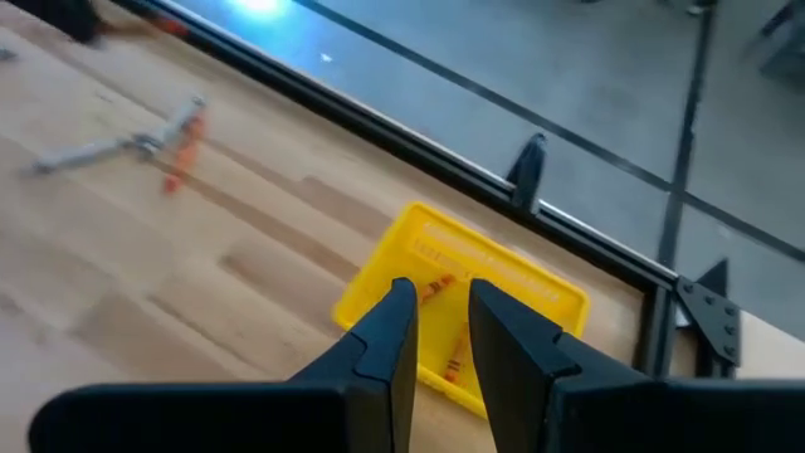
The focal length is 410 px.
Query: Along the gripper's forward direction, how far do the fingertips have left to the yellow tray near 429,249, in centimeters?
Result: 21.2
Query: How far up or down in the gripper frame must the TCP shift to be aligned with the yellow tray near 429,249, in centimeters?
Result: down by 8.1
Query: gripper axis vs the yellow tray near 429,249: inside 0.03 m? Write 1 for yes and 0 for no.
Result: 0
